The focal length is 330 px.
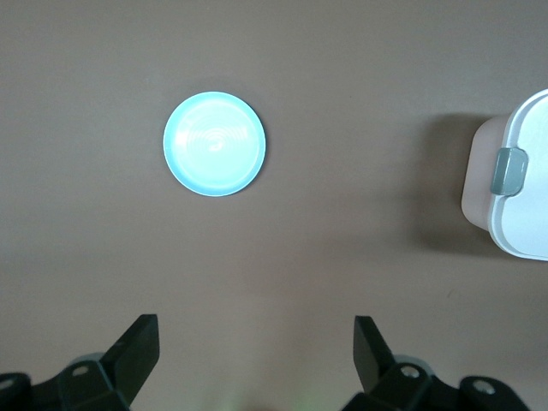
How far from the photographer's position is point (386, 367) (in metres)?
0.114

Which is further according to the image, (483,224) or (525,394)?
(525,394)

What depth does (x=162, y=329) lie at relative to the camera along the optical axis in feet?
2.210

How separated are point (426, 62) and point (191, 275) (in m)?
0.587

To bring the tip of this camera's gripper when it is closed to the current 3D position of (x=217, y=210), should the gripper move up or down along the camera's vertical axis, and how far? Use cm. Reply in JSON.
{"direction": "up", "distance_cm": 6.0}

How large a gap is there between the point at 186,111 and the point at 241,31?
17.1cm

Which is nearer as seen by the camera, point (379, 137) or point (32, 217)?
point (379, 137)

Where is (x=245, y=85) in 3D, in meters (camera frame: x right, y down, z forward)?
(-0.057, -0.223, 0.596)

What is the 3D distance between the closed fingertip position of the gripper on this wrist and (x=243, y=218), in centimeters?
47.4

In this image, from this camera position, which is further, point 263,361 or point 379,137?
point 263,361

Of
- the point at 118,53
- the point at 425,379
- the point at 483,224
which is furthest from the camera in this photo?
the point at 118,53

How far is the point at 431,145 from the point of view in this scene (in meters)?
0.603

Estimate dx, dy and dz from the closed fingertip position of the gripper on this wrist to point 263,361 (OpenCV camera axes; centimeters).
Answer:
(-1.7, 25.1, 51.4)

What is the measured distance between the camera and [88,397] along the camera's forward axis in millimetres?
89

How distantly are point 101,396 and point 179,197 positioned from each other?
566 millimetres

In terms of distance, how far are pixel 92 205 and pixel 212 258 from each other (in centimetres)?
25.4

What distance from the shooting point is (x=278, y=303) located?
658 millimetres

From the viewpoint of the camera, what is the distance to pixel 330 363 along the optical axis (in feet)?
2.214

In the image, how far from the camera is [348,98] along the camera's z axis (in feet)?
1.950

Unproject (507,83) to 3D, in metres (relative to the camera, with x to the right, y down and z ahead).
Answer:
(0.408, -0.223, 0.582)

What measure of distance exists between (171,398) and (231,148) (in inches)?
21.22

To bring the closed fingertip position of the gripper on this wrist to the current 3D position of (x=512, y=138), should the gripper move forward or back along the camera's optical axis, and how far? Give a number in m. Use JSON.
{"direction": "forward", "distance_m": 0.285}

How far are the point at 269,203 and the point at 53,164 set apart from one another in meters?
0.418

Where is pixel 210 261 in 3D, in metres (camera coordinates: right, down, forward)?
(-0.130, 0.102, 0.648)

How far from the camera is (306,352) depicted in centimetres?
67.3

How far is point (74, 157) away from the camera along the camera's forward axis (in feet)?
2.048

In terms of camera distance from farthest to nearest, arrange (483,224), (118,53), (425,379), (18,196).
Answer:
(18,196) → (118,53) → (483,224) → (425,379)
